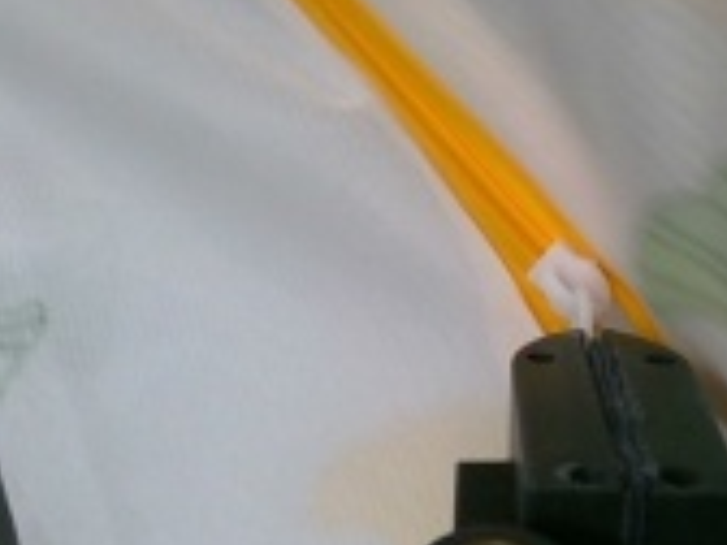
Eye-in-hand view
(1) Please determine how far apart pixel <218, 534> and pixel <80, 300> are.
A: 2.0 inches
B: 1.1 inches
Solution: A
(2) Less than 2 inches between the lens and pixel <620, 270>?
A: No
B: Yes
Solution: A
(3) Which would the camera see as farther away: pixel <80, 300> or pixel <551, 456>?
A: pixel <80, 300>
B: pixel <551, 456>
Solution: A
(4) Pixel <400, 80> from pixel <551, 456>, distance?
A: 2.6 inches
B: 3.8 inches
Solution: B
